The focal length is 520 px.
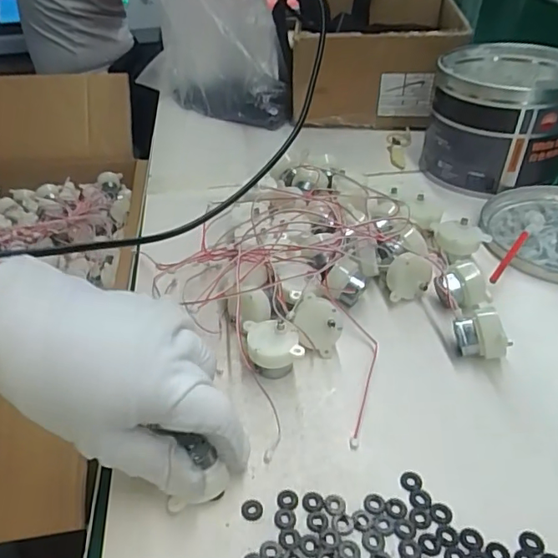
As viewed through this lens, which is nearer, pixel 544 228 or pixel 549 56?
pixel 544 228

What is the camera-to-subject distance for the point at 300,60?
1.961 ft

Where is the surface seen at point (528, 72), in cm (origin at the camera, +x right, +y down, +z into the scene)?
(24.2, -20.2, 53.4)

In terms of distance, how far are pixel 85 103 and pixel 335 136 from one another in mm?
403

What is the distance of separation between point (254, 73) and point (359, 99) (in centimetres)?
12.8

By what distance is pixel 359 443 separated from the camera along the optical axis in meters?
0.297

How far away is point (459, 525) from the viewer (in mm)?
261

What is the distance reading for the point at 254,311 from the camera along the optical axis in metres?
0.352

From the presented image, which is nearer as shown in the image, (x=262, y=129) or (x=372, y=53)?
(x=372, y=53)

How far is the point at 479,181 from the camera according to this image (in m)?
0.497

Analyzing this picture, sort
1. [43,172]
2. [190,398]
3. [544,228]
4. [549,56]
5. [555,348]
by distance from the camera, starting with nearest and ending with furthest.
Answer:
[190,398], [555,348], [544,228], [549,56], [43,172]

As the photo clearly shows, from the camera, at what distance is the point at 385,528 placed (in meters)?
0.260

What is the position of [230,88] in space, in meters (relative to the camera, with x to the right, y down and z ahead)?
(-0.060, -0.237, 0.650)

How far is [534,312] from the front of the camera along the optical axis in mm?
379

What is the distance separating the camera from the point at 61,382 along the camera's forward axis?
0.231 m

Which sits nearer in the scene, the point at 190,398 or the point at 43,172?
the point at 190,398

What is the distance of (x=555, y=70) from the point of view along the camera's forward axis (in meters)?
0.514

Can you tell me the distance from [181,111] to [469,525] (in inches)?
23.06

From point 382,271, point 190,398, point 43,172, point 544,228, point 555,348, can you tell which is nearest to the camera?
point 190,398

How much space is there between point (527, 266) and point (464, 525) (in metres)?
0.225

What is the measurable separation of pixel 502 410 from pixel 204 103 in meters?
0.520

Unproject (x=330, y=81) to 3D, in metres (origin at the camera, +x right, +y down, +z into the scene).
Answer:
(0.057, -0.224, 0.602)
